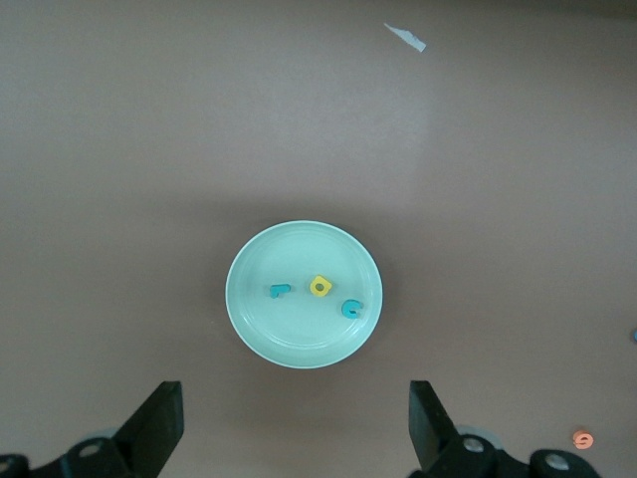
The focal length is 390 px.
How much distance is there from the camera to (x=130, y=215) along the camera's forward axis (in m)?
0.488

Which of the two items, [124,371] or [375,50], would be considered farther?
[124,371]

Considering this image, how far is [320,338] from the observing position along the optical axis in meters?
0.521

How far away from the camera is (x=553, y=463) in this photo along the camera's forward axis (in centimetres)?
9.5

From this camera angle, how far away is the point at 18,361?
1.744 feet

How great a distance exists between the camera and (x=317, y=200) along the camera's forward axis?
486mm

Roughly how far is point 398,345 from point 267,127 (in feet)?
1.094

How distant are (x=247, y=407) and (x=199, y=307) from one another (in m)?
0.163

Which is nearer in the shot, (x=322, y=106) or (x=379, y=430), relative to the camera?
(x=322, y=106)

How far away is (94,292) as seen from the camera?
1.674 feet

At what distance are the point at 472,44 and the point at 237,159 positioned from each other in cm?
30.9

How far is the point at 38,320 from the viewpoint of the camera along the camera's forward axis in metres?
0.518

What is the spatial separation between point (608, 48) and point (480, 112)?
0.161m

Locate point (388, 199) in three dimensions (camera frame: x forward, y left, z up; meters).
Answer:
(0.486, -0.084, 0.055)

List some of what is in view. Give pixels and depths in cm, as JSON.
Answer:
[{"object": "green plate", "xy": [289, 340], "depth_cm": 52.2}]

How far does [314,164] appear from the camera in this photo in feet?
1.562

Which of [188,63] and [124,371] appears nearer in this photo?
[188,63]

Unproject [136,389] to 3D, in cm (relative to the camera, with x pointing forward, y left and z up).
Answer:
(54.2, 26.2, -20.7)
